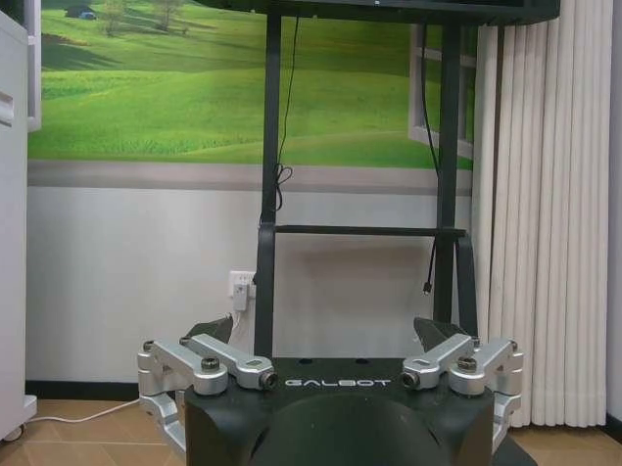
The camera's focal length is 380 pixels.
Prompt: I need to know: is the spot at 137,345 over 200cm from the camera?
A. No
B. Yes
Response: A

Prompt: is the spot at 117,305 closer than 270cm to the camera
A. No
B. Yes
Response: B

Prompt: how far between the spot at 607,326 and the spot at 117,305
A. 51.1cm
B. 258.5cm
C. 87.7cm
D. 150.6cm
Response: D

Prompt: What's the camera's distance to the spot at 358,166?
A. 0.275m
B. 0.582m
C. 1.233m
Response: C

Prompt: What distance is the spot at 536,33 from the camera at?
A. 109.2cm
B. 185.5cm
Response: A

